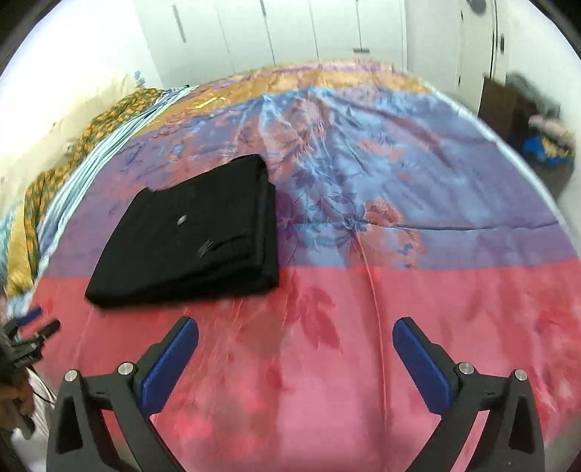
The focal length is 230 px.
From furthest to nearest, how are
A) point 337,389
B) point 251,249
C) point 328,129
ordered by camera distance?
point 328,129
point 251,249
point 337,389

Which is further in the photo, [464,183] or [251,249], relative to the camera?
[464,183]

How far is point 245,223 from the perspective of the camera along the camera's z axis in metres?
0.237

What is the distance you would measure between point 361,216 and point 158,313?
0.279 meters

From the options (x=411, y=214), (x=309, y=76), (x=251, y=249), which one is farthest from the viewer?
(x=309, y=76)

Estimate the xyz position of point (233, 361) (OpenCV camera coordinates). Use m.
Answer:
(-0.054, 0.116, 0.187)

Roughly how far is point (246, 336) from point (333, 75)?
0.969 meters

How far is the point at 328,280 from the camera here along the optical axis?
230 mm

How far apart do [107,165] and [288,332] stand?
90.9 cm

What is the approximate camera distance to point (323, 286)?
0.227m

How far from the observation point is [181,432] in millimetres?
134

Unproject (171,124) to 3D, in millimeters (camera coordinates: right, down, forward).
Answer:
(-458, -439, 731)

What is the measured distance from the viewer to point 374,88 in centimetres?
59.6

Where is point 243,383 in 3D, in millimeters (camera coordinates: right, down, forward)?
(-42, 129, 170)

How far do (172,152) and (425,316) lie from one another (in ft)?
2.111

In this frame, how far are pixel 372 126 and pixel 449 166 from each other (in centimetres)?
18.2

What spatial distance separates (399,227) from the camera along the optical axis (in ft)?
0.841

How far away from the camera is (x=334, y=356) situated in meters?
0.177

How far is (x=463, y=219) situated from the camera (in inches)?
9.53

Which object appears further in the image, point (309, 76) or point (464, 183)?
point (309, 76)

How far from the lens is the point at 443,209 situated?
259 mm

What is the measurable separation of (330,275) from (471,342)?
0.165m
